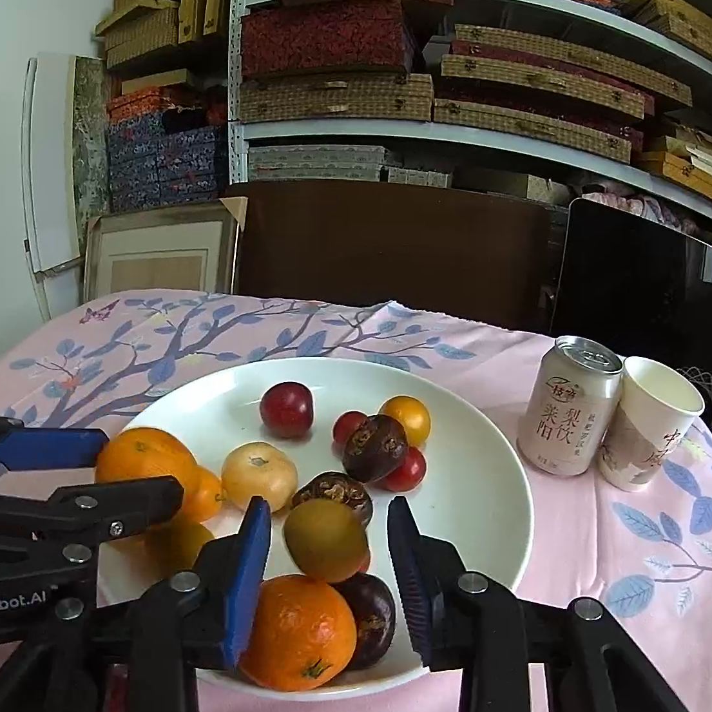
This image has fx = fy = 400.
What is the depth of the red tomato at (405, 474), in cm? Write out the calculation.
Actual size ≈ 2.8 cm
Endpoints: (392, 491), (423, 454)
Apparent size = √((423 − 392)² + (491 − 454)²) = 48 px
Distance from the camera = focal length × actual size / apparent size = 400 × 2.8 / 48 = 23.3 cm
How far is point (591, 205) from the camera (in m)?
0.668
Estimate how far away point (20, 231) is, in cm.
92.5
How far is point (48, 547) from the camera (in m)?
0.069
